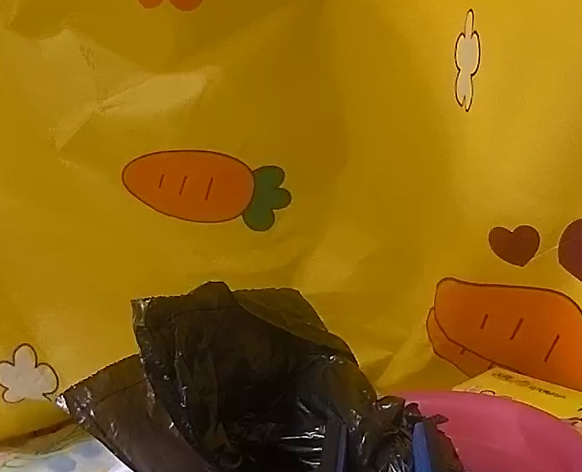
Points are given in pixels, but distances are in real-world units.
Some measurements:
How far off is the point at (122,409) from the point at (171,24)? -> I'd say 424 mm.
Is the gap between the camera and the point at (520,443) smaller than 400 mm? Reply YES or NO. -> YES
How far away does the point at (171,24) sit from the point where this was shot? -> Depth: 459 mm.
From the camera, how far is the point at (122,409)? -> Roughly 129 mm.
At what distance from the camera does the point at (483,327) appear? -> 377 mm from the camera.
Of the point at (520,383) and the point at (221,12), which is a longer way from the camera? -> It would be the point at (221,12).
Estimate, in the real 3D scene, the distance from the point at (483,327) to the point at (520,383). -> Estimated: 54 mm.
